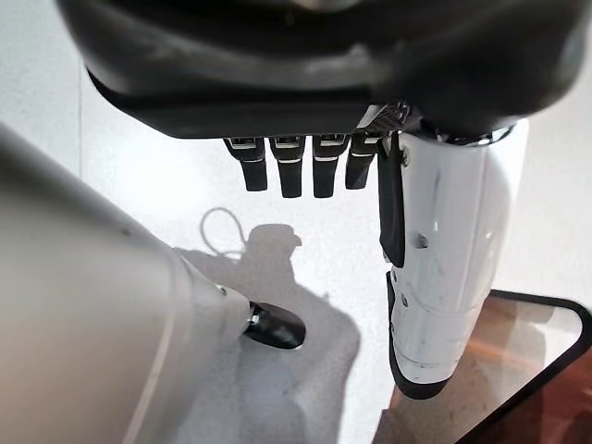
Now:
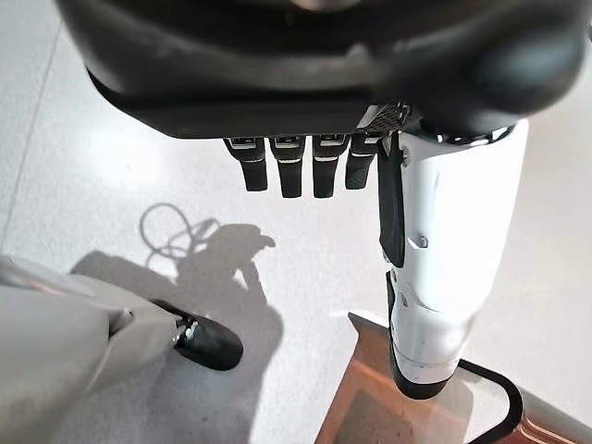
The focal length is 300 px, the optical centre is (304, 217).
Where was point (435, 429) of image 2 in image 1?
[509, 374]
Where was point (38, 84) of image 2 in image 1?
[76, 127]
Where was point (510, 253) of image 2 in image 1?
[559, 187]
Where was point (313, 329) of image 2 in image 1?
[367, 298]
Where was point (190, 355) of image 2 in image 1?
[260, 338]
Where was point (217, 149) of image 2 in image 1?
hidden
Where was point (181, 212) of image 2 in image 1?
[223, 213]
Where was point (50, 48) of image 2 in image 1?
[78, 92]
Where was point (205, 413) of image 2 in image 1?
[285, 387]
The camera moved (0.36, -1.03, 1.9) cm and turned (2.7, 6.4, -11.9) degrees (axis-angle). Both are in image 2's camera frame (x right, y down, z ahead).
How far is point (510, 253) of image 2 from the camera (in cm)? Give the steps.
Same point in image 1: (559, 187)
Lens distortion: small
Corrected for the turn = (559, 187) rotated by (-2.7, -6.4, 11.9) degrees = (506, 249)
Shift in x = 506 - 510 = -4 px, too small to triangulate
Depth by eye ≈ 75.1 cm
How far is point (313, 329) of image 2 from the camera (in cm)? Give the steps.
Same point in image 1: (367, 298)
Lens distortion: small
Corrected for the turn = (367, 298) rotated by (-2.7, -6.4, 11.9) degrees = (314, 320)
Shift in y = 320 - 329 = -9 px, too small to triangulate
Depth by eye ≈ 54.3 cm
